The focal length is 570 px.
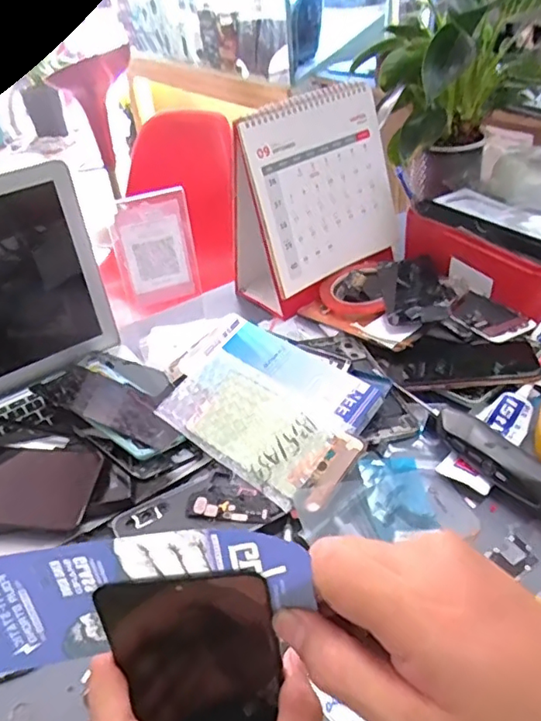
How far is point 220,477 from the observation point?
0.486 metres

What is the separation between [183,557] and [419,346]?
0.481 m

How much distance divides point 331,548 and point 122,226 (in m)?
0.432

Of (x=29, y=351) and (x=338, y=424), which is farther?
(x=29, y=351)

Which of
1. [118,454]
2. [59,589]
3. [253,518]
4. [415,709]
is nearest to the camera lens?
[415,709]

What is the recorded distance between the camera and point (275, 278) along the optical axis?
0.679m

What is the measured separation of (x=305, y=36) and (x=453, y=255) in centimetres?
175.9

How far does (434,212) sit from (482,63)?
20.8 centimetres

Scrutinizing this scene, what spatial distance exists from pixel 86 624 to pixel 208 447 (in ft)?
0.852

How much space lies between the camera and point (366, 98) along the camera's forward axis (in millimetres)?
697

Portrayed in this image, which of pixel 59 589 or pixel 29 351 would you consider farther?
pixel 29 351

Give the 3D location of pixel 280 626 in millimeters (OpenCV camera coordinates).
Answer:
(4, 116, 251)

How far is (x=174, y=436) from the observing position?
20.52 inches

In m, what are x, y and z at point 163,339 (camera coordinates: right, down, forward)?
(-0.129, -0.026, 0.694)

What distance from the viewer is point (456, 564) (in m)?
0.231

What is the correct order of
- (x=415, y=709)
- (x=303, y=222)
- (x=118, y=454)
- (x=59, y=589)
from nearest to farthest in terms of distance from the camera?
(x=415, y=709)
(x=59, y=589)
(x=118, y=454)
(x=303, y=222)

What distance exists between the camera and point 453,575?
0.742 feet

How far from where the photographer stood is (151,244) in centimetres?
58.9

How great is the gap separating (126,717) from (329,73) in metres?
2.125

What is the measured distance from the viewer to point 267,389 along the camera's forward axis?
0.527m

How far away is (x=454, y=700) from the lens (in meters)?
0.208

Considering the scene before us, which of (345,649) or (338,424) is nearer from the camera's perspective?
(345,649)

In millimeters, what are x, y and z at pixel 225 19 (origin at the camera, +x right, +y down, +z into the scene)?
(-187, -1403, 2360)
